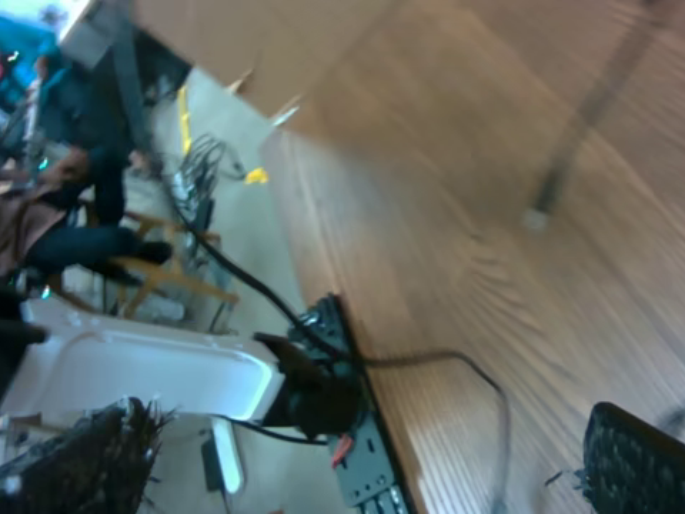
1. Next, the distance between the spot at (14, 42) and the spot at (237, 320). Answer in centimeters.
252.7
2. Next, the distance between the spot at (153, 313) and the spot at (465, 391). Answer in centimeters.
212.0
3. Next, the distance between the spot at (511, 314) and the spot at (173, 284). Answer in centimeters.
219.4
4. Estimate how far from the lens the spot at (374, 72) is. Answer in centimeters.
74.9
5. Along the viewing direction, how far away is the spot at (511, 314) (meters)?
0.467
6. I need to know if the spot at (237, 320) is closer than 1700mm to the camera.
no
